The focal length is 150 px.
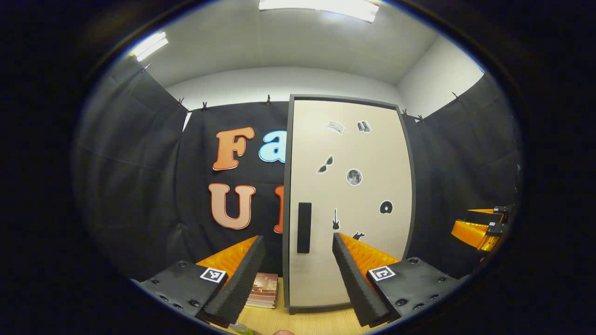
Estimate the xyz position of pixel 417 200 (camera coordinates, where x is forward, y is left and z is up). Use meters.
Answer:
(0.769, -0.848, -0.257)

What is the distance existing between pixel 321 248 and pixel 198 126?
116.7cm

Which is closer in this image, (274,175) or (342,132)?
(342,132)

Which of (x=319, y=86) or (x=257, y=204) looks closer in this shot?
(x=257, y=204)

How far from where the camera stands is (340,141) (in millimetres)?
400

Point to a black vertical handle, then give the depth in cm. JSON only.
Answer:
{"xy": [303, 227], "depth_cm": 34.3}

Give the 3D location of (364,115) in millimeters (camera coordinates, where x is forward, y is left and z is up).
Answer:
(424, -220, 197)

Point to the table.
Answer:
(307, 321)

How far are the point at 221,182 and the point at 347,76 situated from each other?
7.701 feet

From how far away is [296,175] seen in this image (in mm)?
382

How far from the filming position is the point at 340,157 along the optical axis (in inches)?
15.29

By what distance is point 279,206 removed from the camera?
0.837m

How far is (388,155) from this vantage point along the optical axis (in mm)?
390

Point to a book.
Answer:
(265, 289)

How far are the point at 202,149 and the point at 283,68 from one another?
188.8cm

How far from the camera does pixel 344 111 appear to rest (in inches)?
16.85

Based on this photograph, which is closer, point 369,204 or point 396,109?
point 369,204

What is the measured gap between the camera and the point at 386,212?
348mm

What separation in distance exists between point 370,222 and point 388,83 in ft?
8.899

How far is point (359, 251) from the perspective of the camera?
0.099 metres
